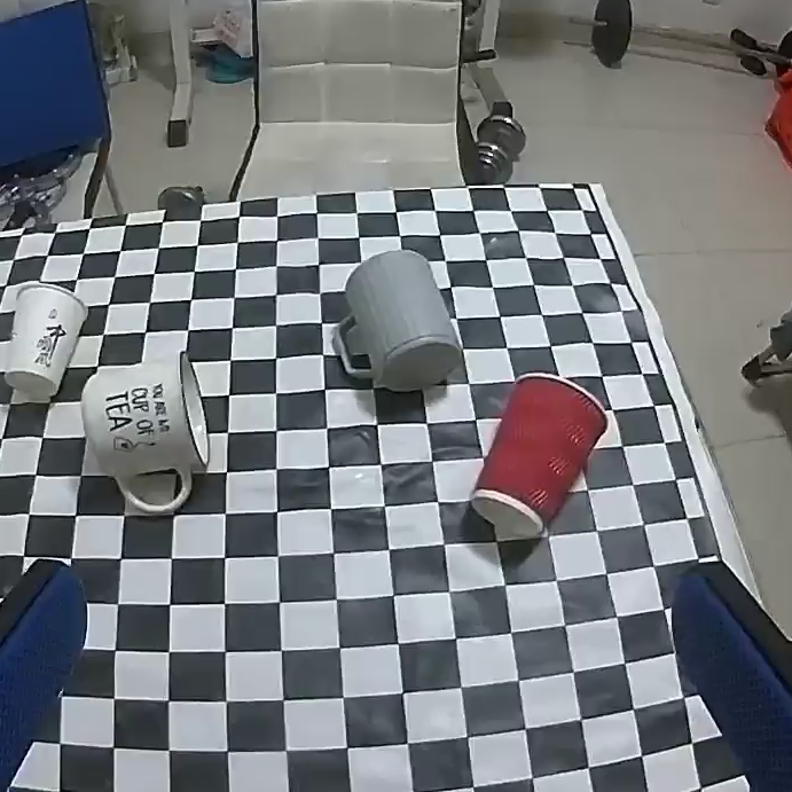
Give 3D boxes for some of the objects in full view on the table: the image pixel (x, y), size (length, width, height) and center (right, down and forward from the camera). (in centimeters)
- white mug: [141, 420]; [10.2, 9.6, 9.5]; [-19.5, 3.2, 55.6] cm
- red paper cup: [545, 437]; [11.6, 7.8, 7.7]; [11.0, 5.6, 57.0] cm
- gray mug: [398, 332]; [10.4, 8.9, 8.1]; [-0.4, -5.7, 63.5] cm
- white paper cup: [48, 320]; [9.2, 6.6, 6.9]; [-32.8, -4.2, 61.2] cm

